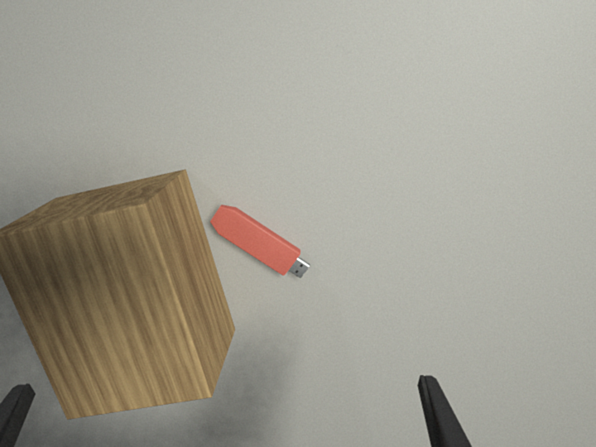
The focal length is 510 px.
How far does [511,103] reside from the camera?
0.203m

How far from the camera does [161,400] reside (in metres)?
0.200

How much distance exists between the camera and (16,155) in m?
0.224

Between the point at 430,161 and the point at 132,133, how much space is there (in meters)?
0.126

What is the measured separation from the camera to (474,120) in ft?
0.676

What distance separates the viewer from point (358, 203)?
0.221 m

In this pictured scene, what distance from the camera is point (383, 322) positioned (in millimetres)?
240

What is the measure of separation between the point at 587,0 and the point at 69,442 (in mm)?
319

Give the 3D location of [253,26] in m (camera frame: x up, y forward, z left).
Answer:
(0.077, 0.200, 0.017)

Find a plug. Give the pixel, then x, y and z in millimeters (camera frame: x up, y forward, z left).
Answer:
[258, 241], at (-8, 224, 17)

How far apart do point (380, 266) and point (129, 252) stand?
109 mm

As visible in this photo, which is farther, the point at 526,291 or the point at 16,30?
the point at 526,291

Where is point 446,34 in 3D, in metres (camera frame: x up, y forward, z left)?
(0.073, 0.196, -0.057)

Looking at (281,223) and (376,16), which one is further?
(281,223)

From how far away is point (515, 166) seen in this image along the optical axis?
0.211m

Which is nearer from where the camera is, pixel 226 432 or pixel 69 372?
pixel 69 372

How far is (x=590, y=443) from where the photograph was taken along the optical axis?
254 mm

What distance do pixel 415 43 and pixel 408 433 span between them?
0.614 feet

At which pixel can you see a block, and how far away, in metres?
(120, 295), 0.185 metres
